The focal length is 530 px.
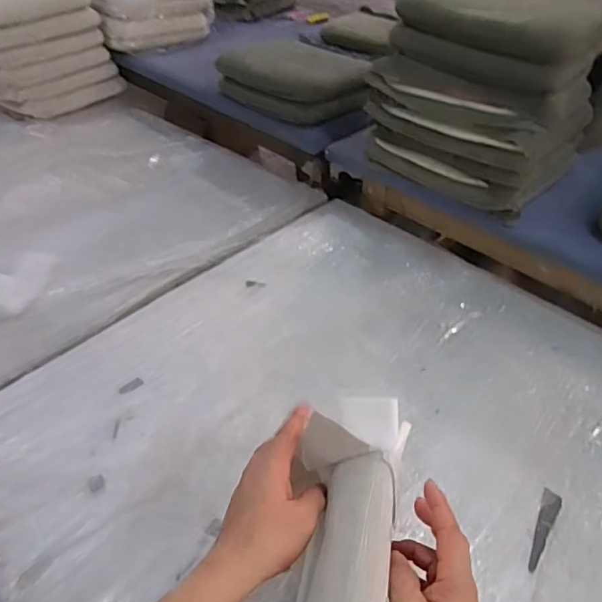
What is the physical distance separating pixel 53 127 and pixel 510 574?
195.9cm

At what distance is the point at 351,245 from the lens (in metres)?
1.437

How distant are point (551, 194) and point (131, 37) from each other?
157.7cm

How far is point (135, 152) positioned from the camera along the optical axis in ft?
5.996

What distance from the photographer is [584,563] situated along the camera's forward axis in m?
0.785

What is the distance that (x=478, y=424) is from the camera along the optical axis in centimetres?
100.8

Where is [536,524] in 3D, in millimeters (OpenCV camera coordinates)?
(399, 379, 841)

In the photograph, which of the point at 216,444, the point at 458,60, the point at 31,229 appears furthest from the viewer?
the point at 31,229

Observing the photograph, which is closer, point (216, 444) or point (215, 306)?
point (216, 444)

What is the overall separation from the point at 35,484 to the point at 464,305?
0.957 meters

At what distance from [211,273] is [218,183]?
39.1 centimetres

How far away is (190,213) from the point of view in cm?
153.7

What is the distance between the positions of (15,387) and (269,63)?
1144 mm

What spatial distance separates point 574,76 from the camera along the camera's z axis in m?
1.159

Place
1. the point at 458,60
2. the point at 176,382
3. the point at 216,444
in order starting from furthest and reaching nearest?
the point at 458,60 > the point at 176,382 > the point at 216,444

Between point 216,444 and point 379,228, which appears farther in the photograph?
point 379,228

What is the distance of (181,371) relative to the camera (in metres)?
1.098

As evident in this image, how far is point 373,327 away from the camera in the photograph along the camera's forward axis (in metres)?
1.180

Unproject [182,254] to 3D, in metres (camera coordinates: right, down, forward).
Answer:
(-0.308, -0.119, 1.424)

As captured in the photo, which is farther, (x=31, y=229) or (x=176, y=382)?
(x=31, y=229)

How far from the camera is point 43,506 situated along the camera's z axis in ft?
2.893

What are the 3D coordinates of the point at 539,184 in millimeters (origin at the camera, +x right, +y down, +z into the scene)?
(597, -292, 1295)

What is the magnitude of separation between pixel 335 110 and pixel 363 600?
1.427m
